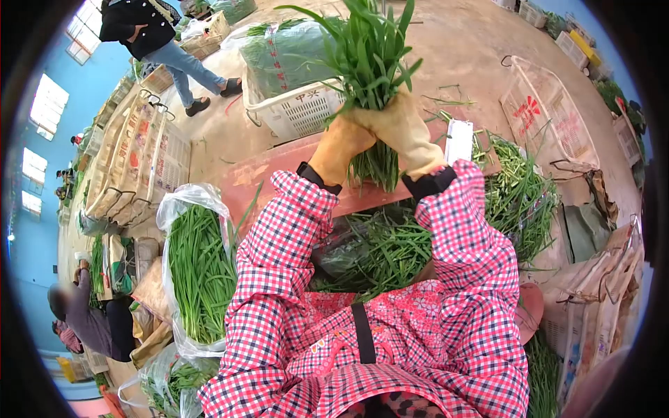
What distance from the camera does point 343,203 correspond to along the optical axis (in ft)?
1.89

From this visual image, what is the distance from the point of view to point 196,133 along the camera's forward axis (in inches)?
49.51

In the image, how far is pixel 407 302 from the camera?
421 mm

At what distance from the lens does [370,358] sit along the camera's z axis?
34.7cm

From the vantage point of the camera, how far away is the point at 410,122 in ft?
0.80

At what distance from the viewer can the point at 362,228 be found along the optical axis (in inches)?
25.77

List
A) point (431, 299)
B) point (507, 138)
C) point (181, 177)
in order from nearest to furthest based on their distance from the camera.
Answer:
point (431, 299) → point (507, 138) → point (181, 177)

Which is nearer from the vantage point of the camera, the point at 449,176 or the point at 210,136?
the point at 449,176

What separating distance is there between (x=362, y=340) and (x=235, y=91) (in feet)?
5.42

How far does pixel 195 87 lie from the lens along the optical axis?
54.97 inches

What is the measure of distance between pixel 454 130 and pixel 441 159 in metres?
0.42

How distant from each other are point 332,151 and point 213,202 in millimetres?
463

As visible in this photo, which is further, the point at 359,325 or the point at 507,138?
the point at 507,138

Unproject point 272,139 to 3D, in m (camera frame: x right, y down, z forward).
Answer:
(-0.330, -0.410, 1.089)

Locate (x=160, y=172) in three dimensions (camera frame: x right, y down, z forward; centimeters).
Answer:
(-96.6, -23.5, 88.9)

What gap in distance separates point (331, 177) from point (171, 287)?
73.8 centimetres

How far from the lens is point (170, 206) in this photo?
23.22 inches

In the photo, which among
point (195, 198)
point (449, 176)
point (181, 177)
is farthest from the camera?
point (181, 177)

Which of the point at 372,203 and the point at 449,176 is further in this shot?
the point at 372,203

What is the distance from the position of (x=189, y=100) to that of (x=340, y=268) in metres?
1.59

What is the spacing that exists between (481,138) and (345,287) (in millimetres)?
712

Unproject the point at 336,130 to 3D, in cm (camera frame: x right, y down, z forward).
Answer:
(0.4, -12.1, 29.1)

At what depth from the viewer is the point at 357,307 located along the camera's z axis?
19.52 inches
